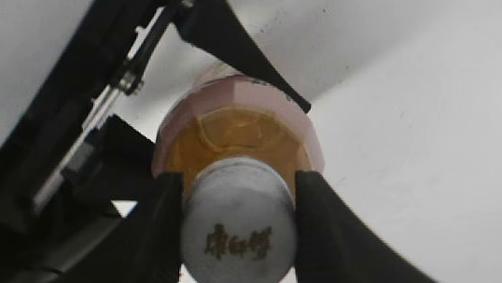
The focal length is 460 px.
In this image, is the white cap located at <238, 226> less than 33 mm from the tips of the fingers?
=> Yes.
